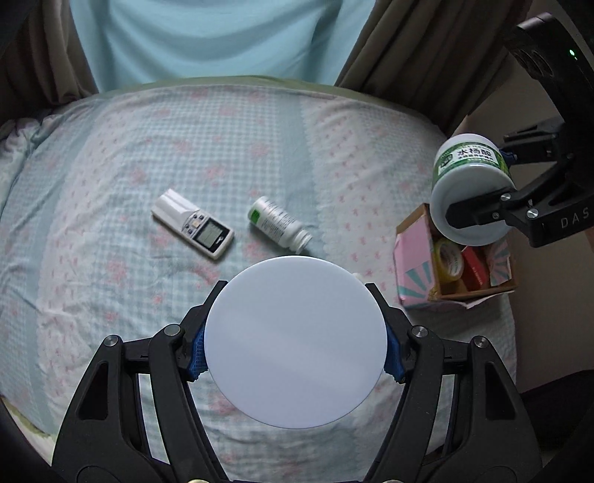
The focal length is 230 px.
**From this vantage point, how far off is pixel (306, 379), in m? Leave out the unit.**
0.067

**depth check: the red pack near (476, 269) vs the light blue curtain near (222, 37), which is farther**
light blue curtain

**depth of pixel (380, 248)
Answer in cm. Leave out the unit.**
42.4

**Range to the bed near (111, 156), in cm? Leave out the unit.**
37.7

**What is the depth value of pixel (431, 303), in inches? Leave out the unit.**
12.8

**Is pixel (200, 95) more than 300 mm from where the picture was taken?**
Yes.

